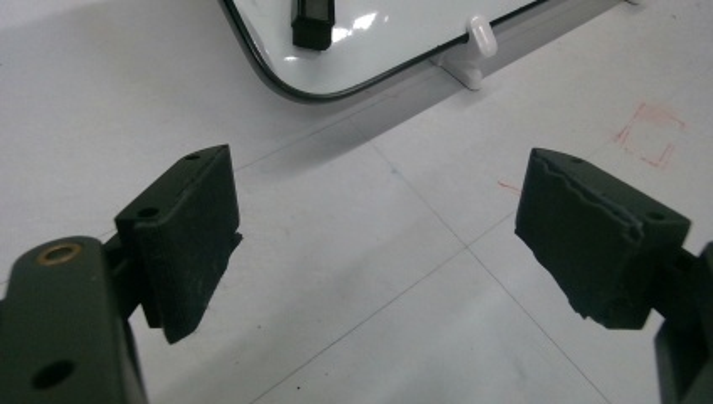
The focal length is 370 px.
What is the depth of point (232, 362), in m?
0.131
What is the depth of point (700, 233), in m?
0.169
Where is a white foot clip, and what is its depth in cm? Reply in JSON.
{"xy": [459, 59], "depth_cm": 20.5}
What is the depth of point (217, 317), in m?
0.139
